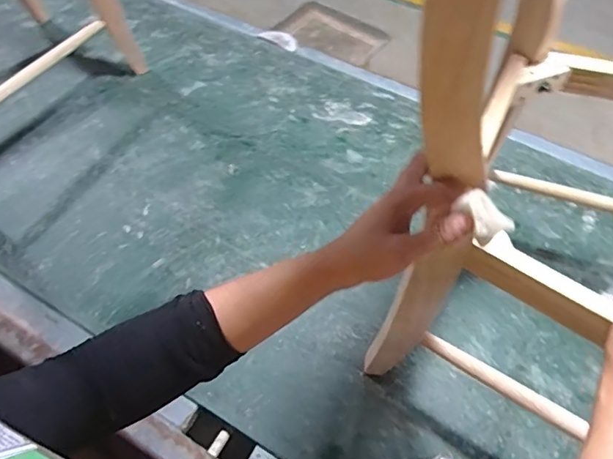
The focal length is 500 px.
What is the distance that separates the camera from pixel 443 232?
0.376m

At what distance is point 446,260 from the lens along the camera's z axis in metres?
0.494

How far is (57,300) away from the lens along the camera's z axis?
35.99 inches

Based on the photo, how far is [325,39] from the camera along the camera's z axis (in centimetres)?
179.2

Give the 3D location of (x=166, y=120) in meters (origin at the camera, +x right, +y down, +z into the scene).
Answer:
(-0.317, -0.253, 1.142)

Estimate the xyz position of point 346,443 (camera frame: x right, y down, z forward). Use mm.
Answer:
(61, 314, 756)

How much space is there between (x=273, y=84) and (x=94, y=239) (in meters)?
0.538

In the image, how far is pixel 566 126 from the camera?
6.682 feet

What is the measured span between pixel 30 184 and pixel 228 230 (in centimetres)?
45.6

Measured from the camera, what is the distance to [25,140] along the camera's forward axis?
1135 millimetres

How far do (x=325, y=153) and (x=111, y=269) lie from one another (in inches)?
18.94

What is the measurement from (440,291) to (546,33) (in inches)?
14.20

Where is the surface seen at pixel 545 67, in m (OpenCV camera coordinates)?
(0.317, -0.215, 0.622)

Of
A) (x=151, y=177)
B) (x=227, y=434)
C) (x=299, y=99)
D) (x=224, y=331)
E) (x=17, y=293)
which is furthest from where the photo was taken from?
(x=299, y=99)

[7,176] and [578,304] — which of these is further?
[7,176]

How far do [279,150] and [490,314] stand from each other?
0.541m

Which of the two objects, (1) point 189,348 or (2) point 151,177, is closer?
(1) point 189,348

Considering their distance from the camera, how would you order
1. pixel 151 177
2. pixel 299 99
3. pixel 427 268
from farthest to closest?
pixel 299 99 → pixel 151 177 → pixel 427 268

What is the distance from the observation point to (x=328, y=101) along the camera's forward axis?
115.7cm

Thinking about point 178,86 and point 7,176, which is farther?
point 178,86

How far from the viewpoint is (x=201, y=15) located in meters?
1.352

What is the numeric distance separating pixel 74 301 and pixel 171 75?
60.5 cm

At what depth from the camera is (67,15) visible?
55.36 inches
